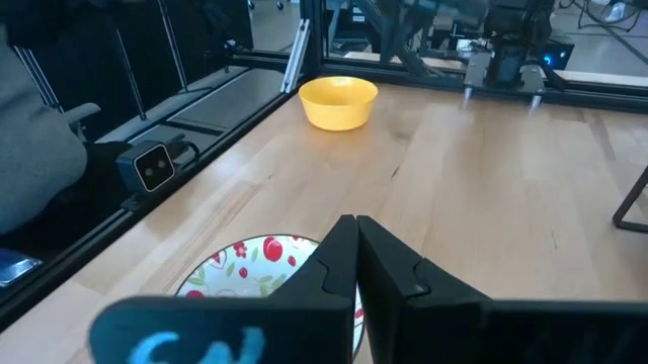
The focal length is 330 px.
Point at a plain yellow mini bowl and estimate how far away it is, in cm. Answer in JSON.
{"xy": [338, 97], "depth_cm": 57.8}
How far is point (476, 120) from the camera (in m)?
0.539
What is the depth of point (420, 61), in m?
0.635
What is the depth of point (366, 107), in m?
0.502
